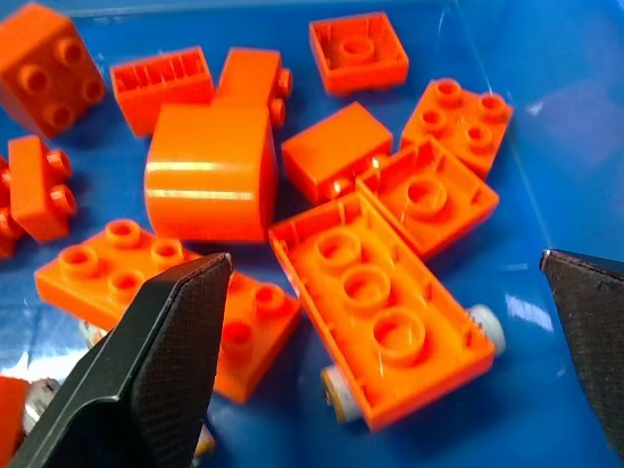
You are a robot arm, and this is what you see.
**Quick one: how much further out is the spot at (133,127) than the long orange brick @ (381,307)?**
Depth difference is 4.9 cm.

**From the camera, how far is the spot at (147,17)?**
I'd say 19.8 cm.

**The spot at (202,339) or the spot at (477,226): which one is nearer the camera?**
The spot at (202,339), I think.

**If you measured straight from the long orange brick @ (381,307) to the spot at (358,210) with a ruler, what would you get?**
3.4 cm or so.

